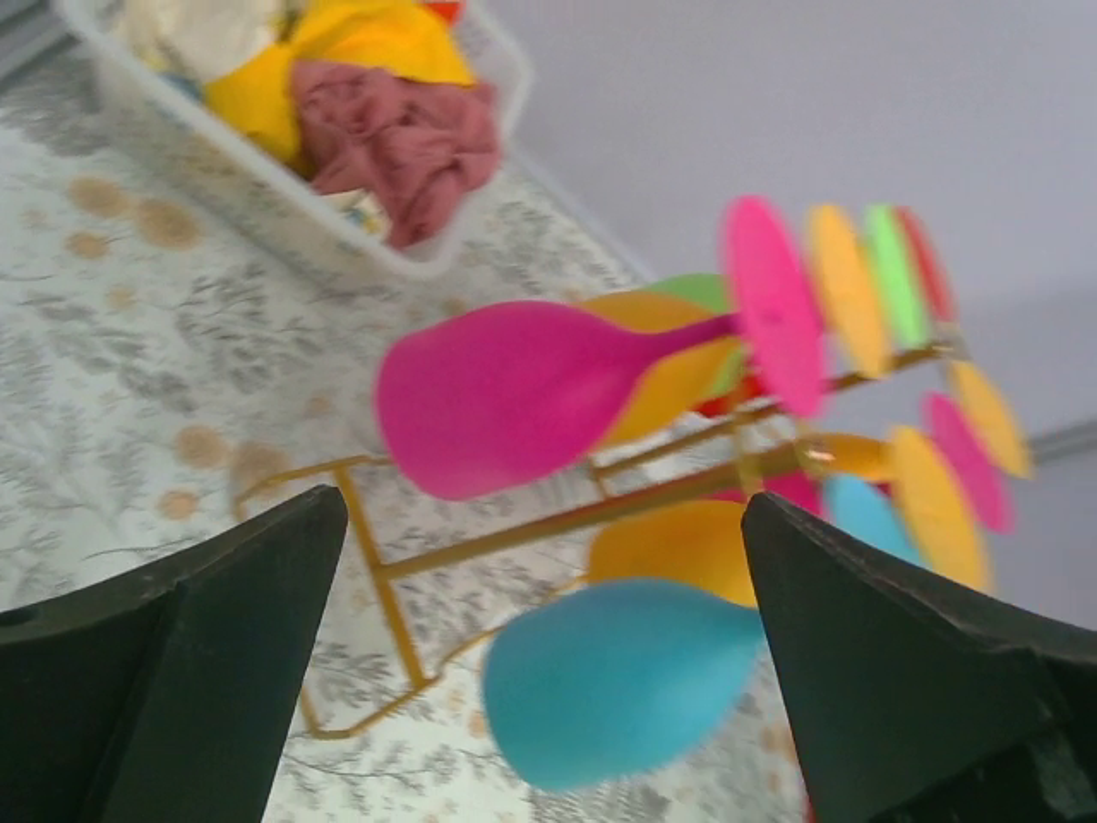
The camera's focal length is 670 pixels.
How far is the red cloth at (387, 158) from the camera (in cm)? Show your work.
Physical size ≈ 14.3 cm
Opposite edges: (304, 147), (493, 172)
Size in pixels = √((493 − 304)² + (172 − 147)²) = 191 px
Distance = focal length × physical size ÷ size in pixels = 670 × 14.3 ÷ 191 = 50.2 cm
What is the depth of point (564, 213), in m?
0.789
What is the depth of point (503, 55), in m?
0.635
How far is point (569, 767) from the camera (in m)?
0.262
